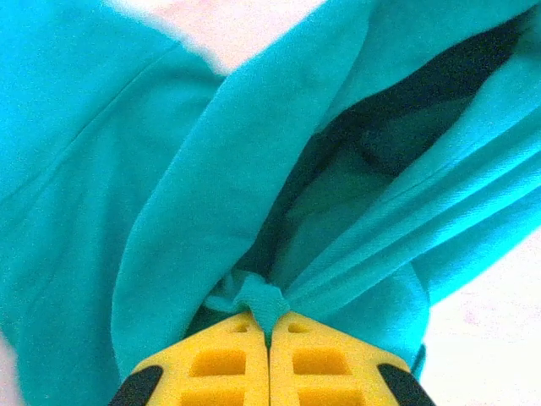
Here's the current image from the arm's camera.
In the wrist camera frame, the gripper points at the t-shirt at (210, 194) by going up.
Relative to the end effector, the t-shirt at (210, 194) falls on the left.
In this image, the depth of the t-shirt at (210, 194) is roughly 10.1 centimeters.
